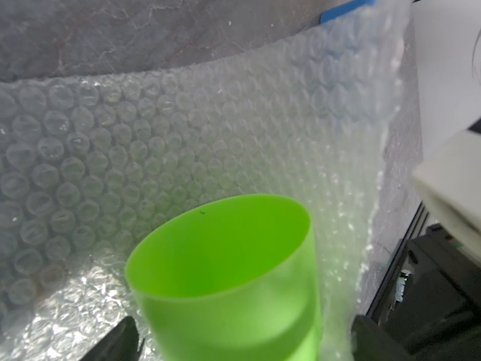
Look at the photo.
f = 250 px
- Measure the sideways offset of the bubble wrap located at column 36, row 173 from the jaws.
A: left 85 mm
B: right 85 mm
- A
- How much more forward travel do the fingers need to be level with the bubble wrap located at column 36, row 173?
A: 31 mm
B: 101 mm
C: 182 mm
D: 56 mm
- A
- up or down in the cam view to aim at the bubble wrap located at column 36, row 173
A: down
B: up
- B
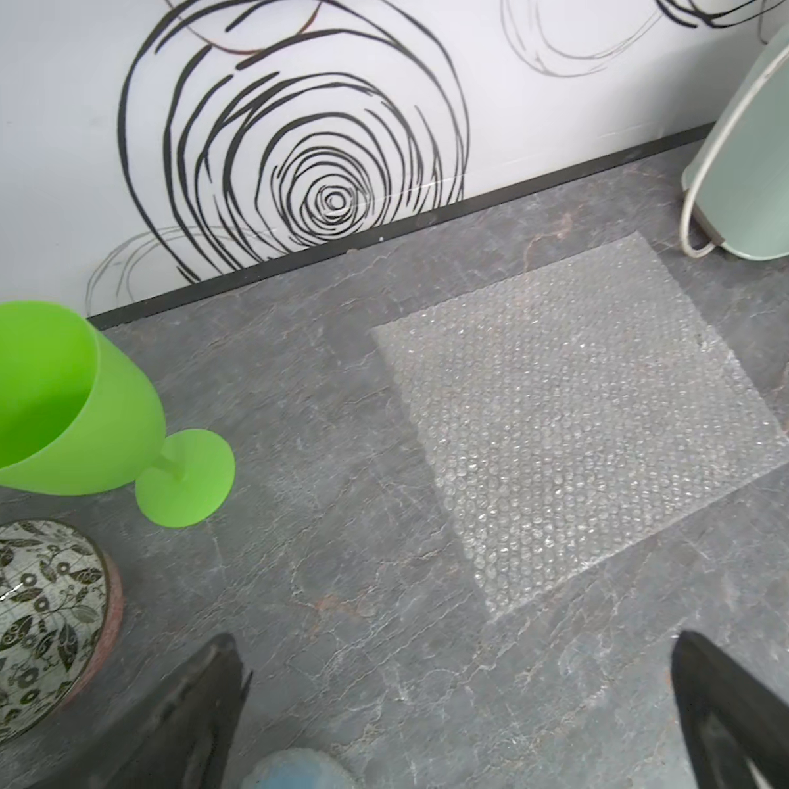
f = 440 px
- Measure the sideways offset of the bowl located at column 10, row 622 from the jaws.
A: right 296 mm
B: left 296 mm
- B
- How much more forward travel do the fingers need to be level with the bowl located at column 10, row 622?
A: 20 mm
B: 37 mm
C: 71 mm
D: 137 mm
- D
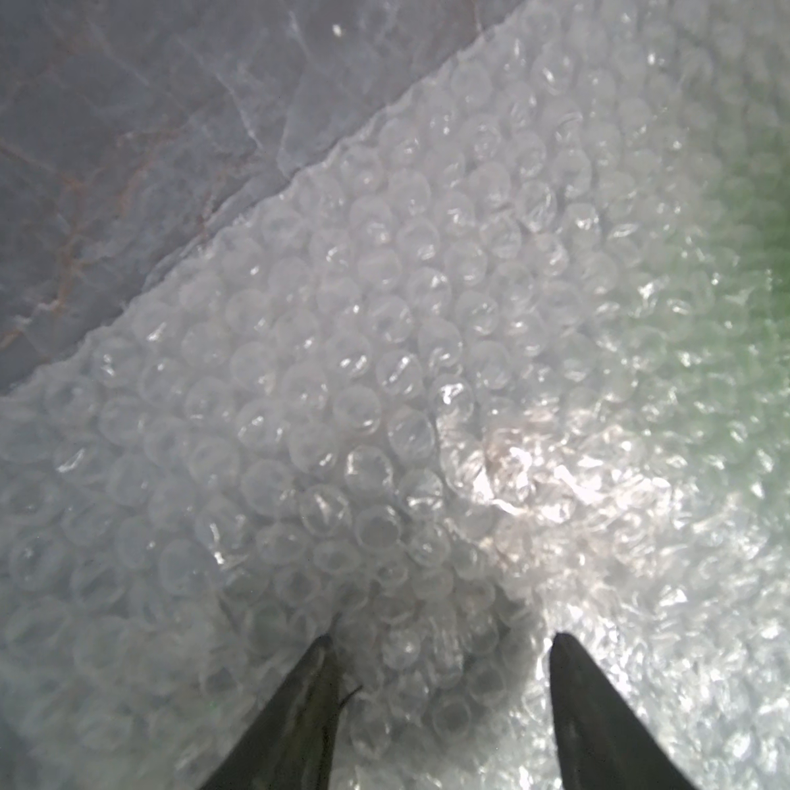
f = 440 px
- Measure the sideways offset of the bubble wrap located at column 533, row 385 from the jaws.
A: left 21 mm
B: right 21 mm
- B
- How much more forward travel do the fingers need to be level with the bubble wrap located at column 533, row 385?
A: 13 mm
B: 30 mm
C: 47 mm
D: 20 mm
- B
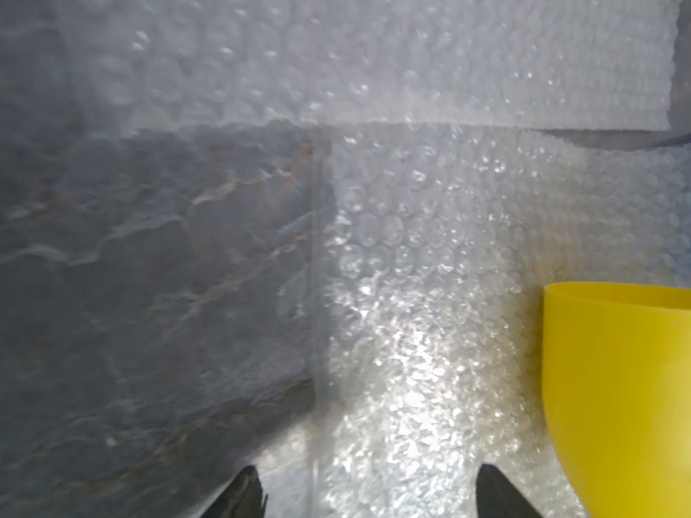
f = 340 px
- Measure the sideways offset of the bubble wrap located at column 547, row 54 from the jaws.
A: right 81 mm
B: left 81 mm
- A
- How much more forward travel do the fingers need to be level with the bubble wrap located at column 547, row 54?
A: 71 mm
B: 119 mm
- B
